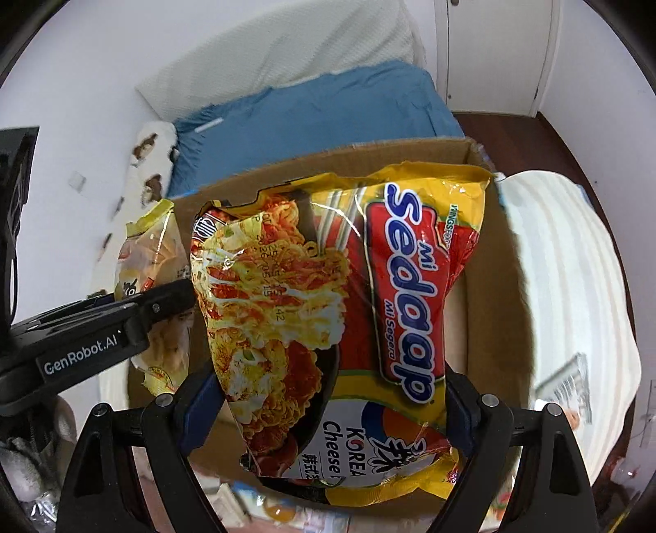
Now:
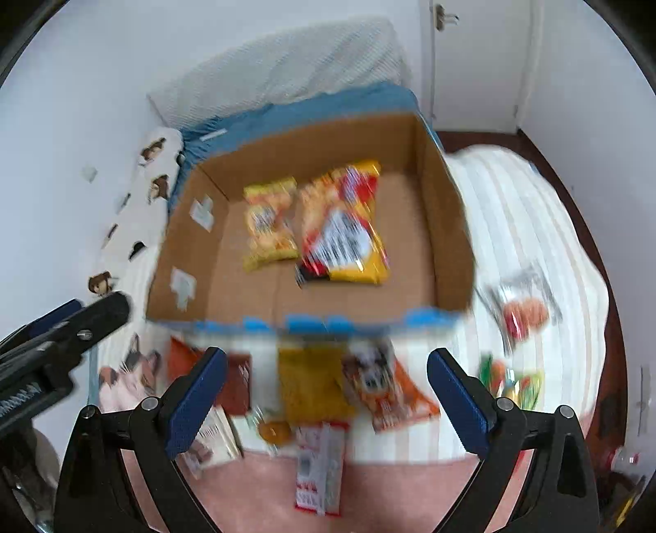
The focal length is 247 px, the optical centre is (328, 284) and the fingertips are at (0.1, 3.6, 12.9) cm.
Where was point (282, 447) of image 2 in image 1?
[287, 522]
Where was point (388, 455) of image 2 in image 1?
out of view
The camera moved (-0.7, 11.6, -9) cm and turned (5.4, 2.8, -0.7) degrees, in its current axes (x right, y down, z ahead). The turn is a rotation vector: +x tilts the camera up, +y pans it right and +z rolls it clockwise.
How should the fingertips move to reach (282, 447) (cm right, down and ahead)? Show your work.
Match in image 1: (287, 522)
Lens distortion: too large to triangulate
Depth by eye ≈ 26.6 cm
Right of the camera ≈ -6.1 cm
Down from the camera ≈ 21.3 cm
From the fingertips = (right, down, depth) - fingertips = (-6.1, 21.3, 26.6) - (0.1, 3.6, 12.9) = (-6.2, 17.7, 13.7) cm
If I closed now, would that point be between the fingertips? no
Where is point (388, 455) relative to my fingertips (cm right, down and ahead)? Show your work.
Match in image 1: out of view, so can't triangulate
Depth by eye ≈ 23.4 cm
Right of the camera ≈ 7.1 cm
Down from the camera ≈ 20.2 cm
From the fingertips = (right, down, depth) - fingertips = (7.1, 20.2, 23.4) - (0.1, 3.6, 12.9) = (7.0, 16.6, 10.5) cm
If I closed now, would that point be between the fingertips? no
